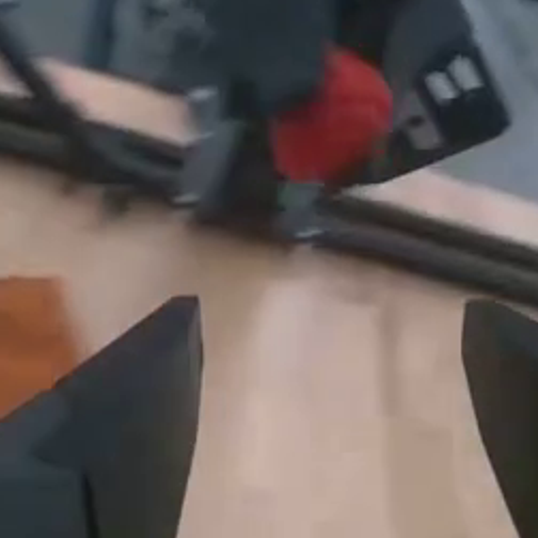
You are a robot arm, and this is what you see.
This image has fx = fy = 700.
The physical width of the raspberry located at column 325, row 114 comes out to 2 cm.
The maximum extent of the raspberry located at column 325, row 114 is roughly 3 cm.
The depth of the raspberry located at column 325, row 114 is 15 cm.
